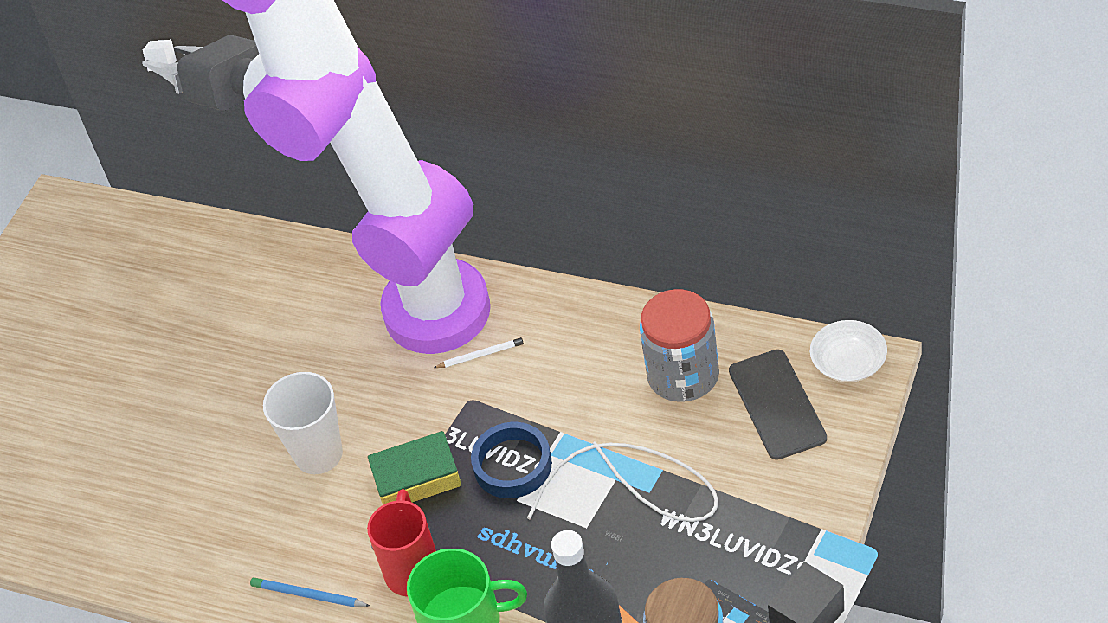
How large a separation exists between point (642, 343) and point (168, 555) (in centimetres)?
61.3

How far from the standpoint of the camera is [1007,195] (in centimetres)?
372.6

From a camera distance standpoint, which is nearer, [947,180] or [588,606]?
[588,606]

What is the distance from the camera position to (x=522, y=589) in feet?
7.314

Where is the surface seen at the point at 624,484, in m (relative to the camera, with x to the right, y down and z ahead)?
(0.082, 0.202, 2.364)

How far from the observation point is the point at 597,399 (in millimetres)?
2452

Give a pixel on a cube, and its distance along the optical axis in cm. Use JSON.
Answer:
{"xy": [159, 52], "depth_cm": 243.6}

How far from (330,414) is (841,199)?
2.228 feet

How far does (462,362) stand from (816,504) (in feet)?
1.587

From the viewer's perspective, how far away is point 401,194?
2.361m

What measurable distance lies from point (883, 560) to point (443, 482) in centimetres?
97.5

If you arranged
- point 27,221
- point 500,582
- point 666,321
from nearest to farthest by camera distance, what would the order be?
1. point 500,582
2. point 666,321
3. point 27,221

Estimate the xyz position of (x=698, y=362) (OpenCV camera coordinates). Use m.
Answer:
(0.169, 0.059, 2.375)

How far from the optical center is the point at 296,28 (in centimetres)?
218.9

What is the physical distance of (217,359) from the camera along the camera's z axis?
256.9 centimetres

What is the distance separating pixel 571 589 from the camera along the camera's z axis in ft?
6.580

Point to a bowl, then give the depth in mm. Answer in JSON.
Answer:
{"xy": [848, 350], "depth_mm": 2444}

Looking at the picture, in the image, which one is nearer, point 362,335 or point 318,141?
point 318,141

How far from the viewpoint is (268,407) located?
238.2cm
